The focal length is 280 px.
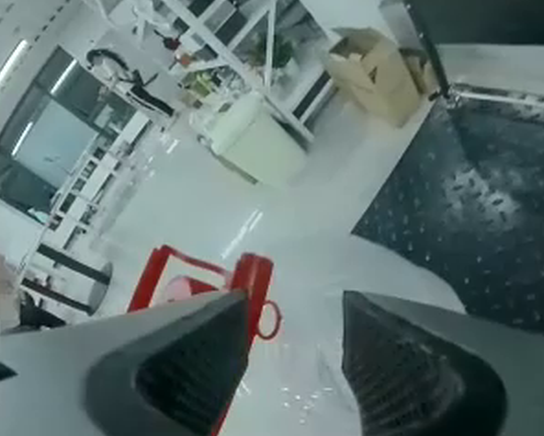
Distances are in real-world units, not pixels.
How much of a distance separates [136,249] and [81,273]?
2.281 feet

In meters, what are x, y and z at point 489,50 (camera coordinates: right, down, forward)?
(0.847, -0.612, 0.763)

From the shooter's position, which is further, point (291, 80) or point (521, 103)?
point (291, 80)

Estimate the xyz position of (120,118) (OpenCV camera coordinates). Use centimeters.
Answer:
(-335.5, -203.9, 545.2)

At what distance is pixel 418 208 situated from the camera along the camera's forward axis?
64.3 cm

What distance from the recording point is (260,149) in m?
1.19

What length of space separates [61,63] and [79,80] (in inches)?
20.36

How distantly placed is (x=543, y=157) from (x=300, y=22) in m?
1.50

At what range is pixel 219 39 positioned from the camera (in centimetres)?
101.6

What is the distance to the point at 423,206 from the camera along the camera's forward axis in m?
0.63

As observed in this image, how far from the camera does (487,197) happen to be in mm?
520

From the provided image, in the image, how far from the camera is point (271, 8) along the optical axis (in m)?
0.97

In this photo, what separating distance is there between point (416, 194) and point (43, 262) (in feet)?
20.89

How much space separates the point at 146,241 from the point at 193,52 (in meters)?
1.84

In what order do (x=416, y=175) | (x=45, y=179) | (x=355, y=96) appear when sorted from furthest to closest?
(x=45, y=179) → (x=355, y=96) → (x=416, y=175)

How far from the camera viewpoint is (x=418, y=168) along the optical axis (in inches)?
26.87

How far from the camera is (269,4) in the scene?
99.6 centimetres

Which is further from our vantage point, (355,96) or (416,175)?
(355,96)

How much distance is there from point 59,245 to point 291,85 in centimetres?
582.9

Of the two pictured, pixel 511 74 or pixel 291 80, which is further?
pixel 291 80

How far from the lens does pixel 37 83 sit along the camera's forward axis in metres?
4.36

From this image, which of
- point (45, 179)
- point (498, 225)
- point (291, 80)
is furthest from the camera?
point (45, 179)

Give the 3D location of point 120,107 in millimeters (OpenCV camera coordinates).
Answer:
(-3329, -2251, 5336)
